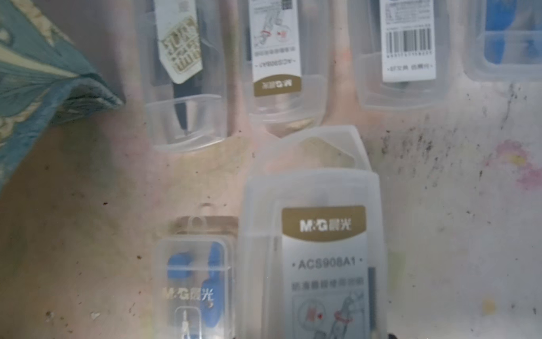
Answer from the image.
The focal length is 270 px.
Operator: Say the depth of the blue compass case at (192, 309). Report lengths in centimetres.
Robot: 14.3 cm
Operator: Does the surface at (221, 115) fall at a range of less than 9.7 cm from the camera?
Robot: No
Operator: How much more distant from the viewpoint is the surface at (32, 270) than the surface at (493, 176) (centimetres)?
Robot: 6.2 cm
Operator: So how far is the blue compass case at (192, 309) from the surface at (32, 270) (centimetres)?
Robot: 11.6 cm
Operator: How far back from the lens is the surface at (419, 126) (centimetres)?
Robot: 13.5 cm
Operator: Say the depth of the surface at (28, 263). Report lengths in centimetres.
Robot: 18.7 cm
